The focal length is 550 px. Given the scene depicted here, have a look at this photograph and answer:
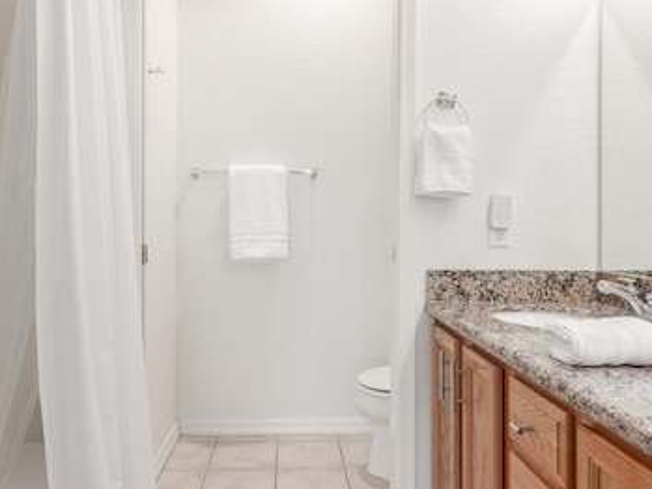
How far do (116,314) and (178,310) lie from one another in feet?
4.77

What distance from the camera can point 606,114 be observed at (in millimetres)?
1873

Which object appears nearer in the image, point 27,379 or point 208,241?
point 27,379

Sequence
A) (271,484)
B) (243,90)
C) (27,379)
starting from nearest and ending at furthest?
(27,379), (271,484), (243,90)

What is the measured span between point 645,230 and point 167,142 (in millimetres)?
1978

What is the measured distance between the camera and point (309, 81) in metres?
2.83

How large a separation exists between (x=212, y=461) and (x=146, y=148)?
1.50 meters

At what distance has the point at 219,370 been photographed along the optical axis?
9.46ft

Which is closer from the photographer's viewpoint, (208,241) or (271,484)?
(271,484)

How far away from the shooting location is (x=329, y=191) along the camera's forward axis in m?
2.88

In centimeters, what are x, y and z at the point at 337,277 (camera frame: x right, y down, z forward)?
(5, 17, 291)

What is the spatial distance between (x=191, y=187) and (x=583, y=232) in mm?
1819

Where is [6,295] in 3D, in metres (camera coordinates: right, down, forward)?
(-0.73, 0.12, 1.23)

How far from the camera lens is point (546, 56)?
1880mm

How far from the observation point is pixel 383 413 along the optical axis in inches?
90.4

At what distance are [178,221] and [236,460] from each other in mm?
1193

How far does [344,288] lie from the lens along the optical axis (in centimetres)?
292

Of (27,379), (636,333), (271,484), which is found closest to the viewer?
(636,333)

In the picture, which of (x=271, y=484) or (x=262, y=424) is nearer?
(x=271, y=484)

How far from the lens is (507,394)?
1.31 m

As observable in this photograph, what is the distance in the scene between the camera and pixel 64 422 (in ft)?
3.93

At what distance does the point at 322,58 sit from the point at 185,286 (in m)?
1.39

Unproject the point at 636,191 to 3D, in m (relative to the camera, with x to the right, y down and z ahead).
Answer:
(0.95, -0.17, 1.76)
